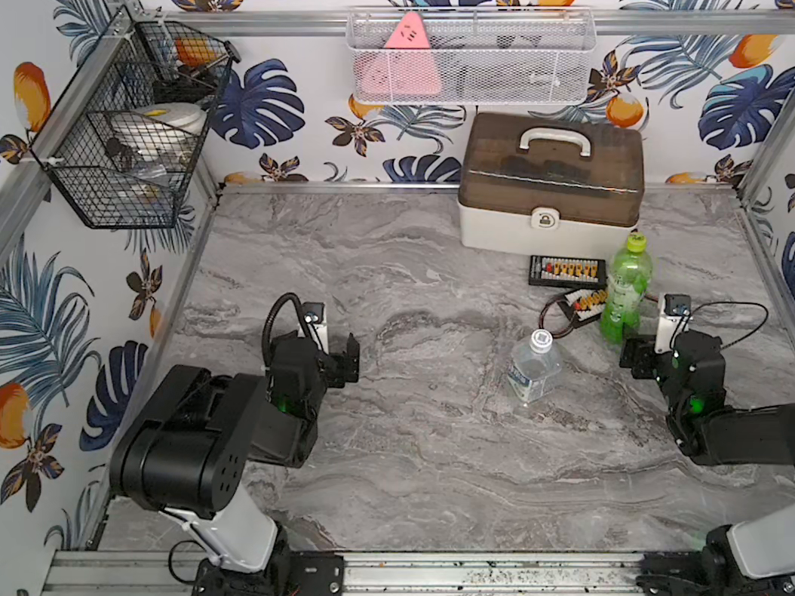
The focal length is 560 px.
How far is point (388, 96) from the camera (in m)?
0.927
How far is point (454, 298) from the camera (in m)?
1.060
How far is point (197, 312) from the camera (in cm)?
104.5
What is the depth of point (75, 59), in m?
0.823
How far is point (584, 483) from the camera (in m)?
0.854
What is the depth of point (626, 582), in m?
0.771
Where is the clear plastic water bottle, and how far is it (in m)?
(531, 373), 0.820 m
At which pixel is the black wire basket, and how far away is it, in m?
(122, 150), 0.837 m
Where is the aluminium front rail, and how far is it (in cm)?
(423, 588), 77.1 cm
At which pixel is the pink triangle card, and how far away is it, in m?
(405, 68), 0.891 m
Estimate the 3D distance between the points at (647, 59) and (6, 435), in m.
1.134
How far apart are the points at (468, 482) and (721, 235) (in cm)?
73.0
